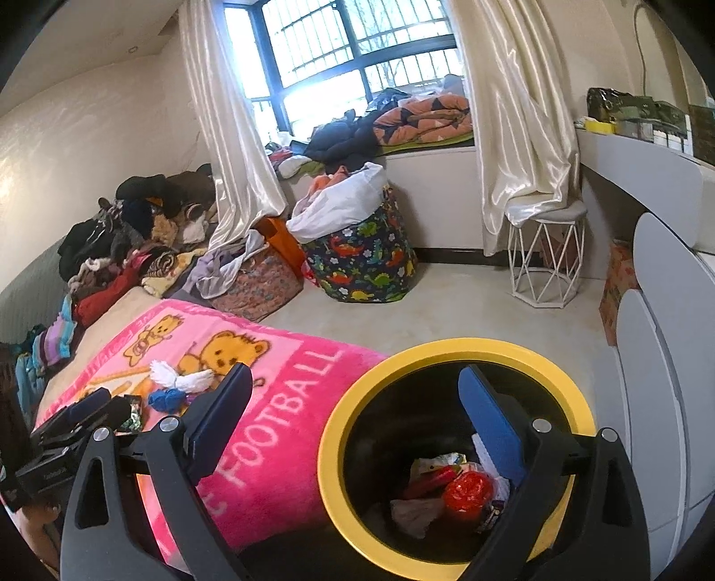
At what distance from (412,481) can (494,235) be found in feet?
3.445

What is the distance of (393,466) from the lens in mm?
354

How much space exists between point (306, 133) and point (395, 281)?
1.561 meters

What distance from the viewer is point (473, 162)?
1.092 metres

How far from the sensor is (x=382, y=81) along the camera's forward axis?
1662 millimetres

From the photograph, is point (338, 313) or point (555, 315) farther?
point (338, 313)

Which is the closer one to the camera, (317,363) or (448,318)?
(317,363)

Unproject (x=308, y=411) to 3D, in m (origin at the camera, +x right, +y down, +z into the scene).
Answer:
(-0.059, 0.147, 0.315)

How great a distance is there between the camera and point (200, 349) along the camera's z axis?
457 millimetres

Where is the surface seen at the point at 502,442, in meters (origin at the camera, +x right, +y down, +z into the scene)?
(0.048, 0.049, 0.071)

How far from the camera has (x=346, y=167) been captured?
51.27 inches

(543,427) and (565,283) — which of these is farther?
(565,283)

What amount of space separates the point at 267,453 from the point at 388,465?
0.177 metres

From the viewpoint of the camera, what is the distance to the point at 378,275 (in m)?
1.252

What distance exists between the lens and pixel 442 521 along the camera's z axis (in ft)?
0.924

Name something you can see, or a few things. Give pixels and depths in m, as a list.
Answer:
- blanket [286, 402]: 0.333 m
- bin [333, 452]: 0.230 m
- pale crumpled wrapper [414, 514]: 0.300 m
- red wrapper [467, 490]: 0.282 m

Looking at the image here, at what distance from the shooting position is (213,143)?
1.538 metres

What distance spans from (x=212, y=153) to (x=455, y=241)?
1.773 metres
